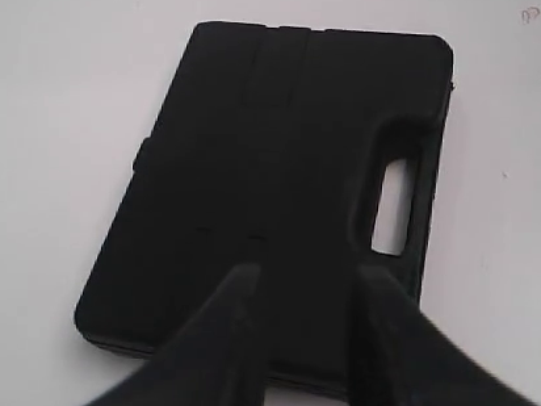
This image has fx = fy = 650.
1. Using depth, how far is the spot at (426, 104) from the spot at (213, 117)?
0.160 m
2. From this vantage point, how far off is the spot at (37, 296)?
0.511 m
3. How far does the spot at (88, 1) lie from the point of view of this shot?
0.663 m
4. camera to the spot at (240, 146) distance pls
0.475 m
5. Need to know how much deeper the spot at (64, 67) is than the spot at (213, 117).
0.133 m
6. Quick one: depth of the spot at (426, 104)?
0.463 m
